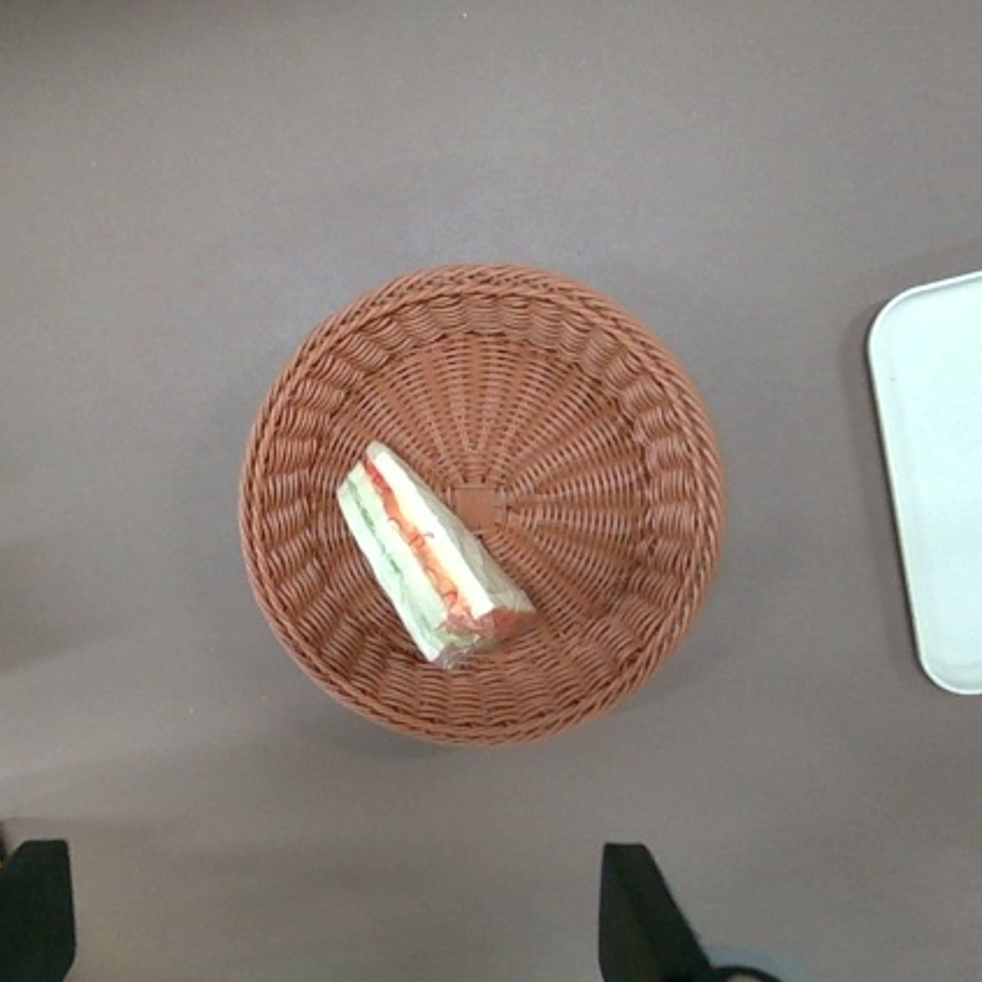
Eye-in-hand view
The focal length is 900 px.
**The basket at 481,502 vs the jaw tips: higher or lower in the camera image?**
higher

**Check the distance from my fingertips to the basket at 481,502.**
43.5 centimeters

